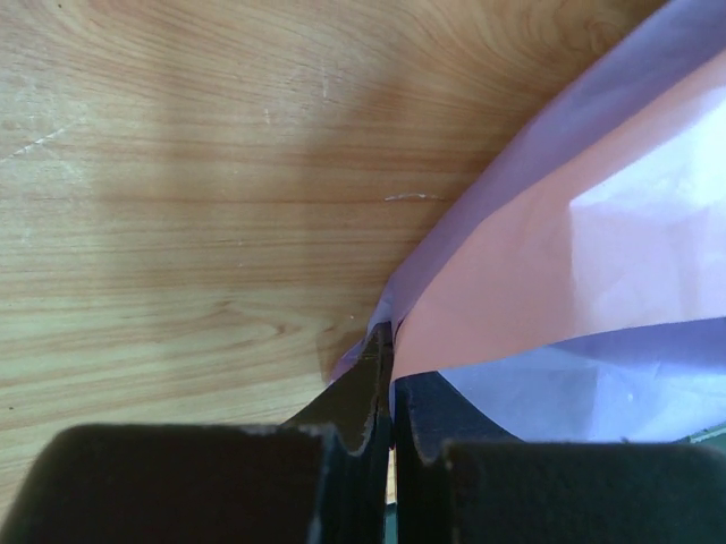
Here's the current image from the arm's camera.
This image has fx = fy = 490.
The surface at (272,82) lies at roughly 11.8 cm from the camera.
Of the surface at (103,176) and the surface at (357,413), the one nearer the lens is the surface at (357,413).
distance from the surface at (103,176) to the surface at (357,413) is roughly 7.8 cm
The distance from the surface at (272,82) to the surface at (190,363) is 7.6 cm.
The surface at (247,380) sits 14.3 cm from the camera.
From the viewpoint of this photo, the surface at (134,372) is 13.0 cm away.
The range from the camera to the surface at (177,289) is 12.7 cm.
